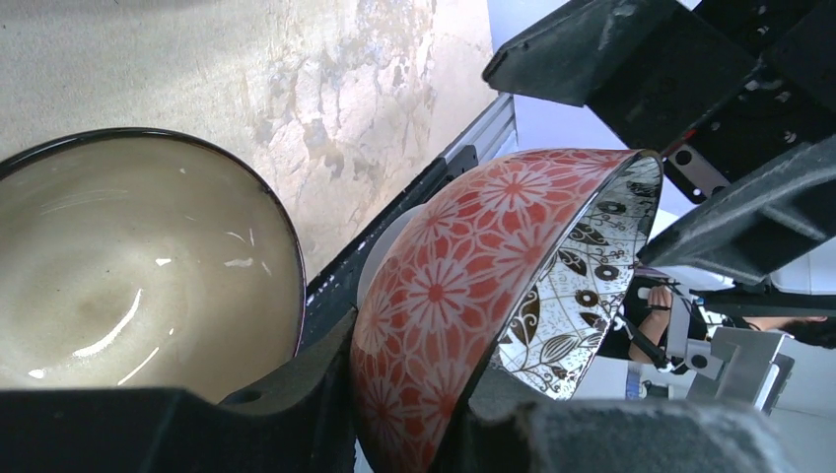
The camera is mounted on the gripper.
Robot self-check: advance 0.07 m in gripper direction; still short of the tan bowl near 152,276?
no
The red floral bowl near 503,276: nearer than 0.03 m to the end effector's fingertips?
no
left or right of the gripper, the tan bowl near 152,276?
left
